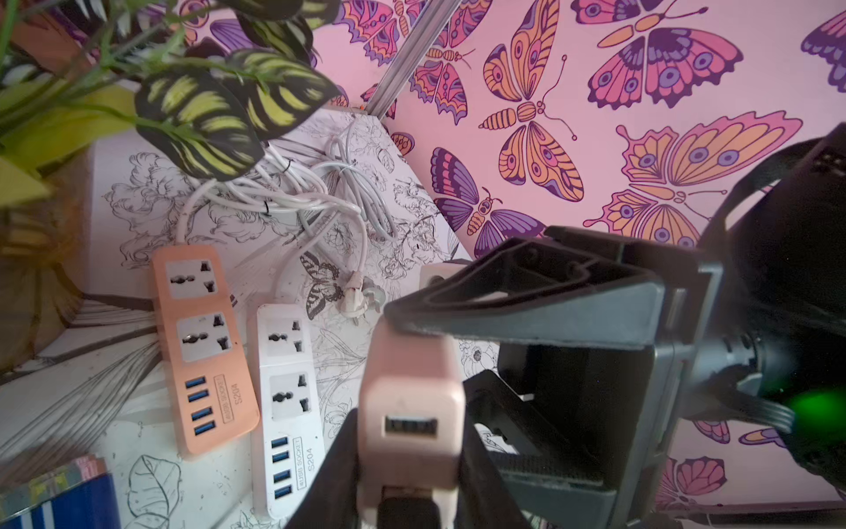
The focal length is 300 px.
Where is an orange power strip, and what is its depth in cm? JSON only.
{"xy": [213, 395], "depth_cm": 22.4}
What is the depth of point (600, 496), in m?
0.099
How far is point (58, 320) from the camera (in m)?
0.208
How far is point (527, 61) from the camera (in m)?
0.525
